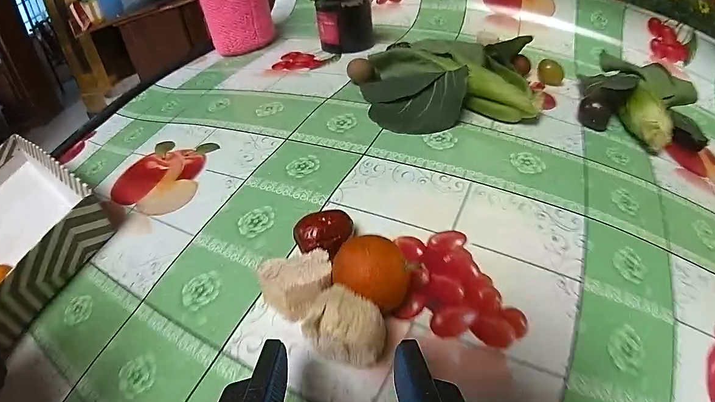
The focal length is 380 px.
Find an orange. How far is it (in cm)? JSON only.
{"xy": [369, 265], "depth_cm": 13.7}
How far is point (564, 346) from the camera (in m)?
0.13
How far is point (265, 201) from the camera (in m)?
0.21
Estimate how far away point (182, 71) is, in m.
0.39
